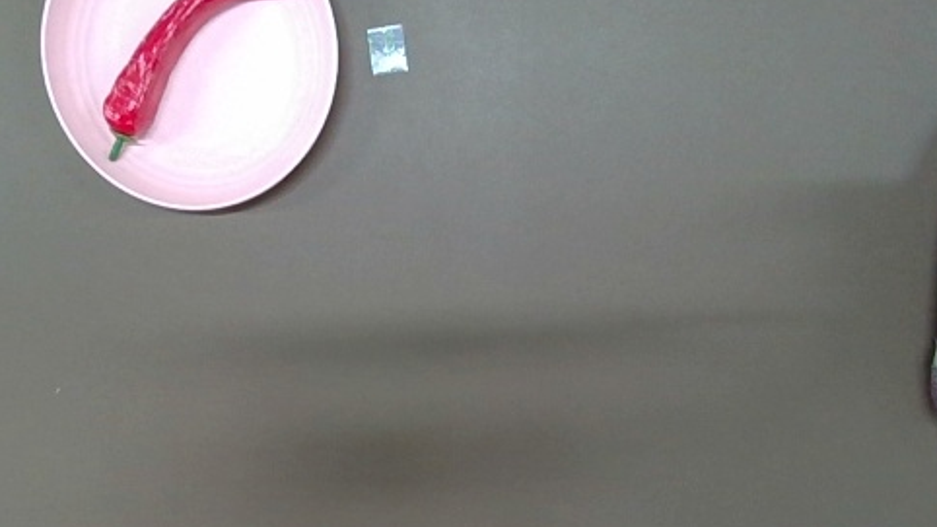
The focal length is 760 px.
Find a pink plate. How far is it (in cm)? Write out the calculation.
Position in the image: (247, 98)
Edge pixels: (41, 49), (337, 49)
Size in the image = 337 - 41 = 296 px
Actual size ~ 19.7 cm
Depth = focal length * actual size / size in the image = 760 * 19.7 / 296 = 50.6 cm
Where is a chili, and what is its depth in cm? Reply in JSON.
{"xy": [131, 104], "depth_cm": 49.7}
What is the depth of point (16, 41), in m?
0.519
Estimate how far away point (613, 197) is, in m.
0.507
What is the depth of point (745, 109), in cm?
48.7
